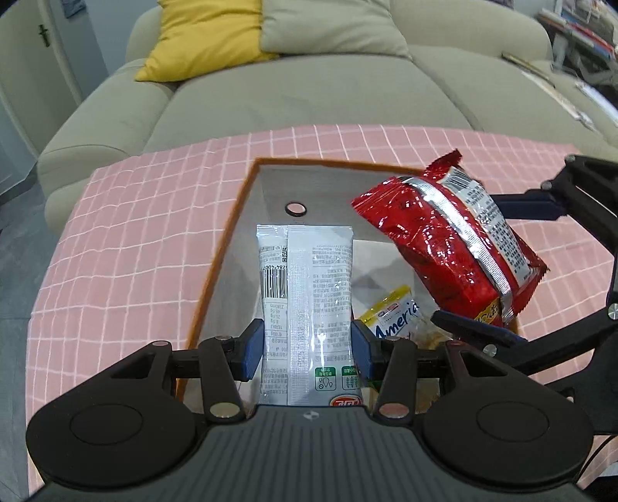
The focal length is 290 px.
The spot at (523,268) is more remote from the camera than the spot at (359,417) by 6.4 centimetres.
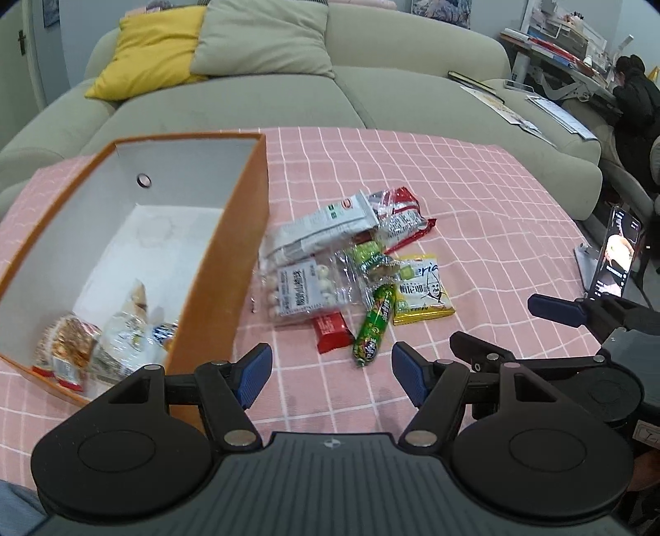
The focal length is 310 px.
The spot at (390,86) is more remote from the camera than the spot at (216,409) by 76.3 centimetres.
